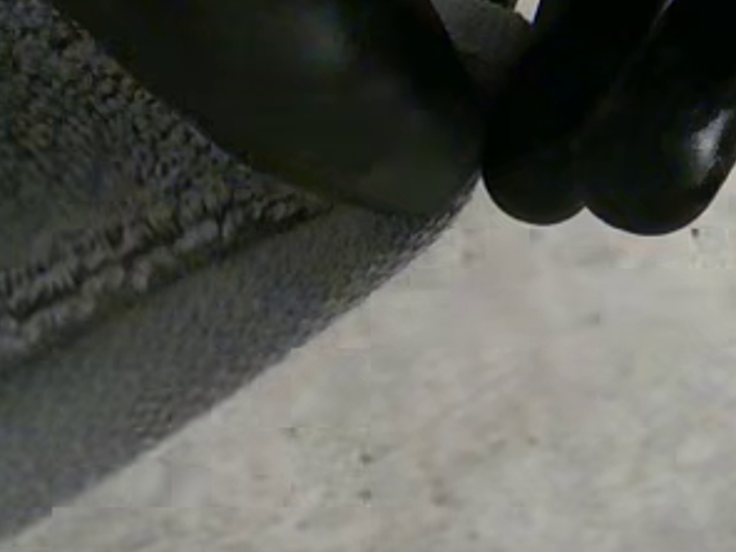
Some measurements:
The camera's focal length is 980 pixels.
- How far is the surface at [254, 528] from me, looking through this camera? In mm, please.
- I'd estimate 535 millimetres.
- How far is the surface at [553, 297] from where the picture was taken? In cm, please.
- It's about 64.3 centimetres away.
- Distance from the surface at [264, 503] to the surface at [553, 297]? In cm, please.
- About 23.2 centimetres.
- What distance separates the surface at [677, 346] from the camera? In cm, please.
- Looks like 66.7 centimetres.
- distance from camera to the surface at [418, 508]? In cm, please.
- That's 56.8 centimetres.
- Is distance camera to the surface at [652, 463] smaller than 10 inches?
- No.
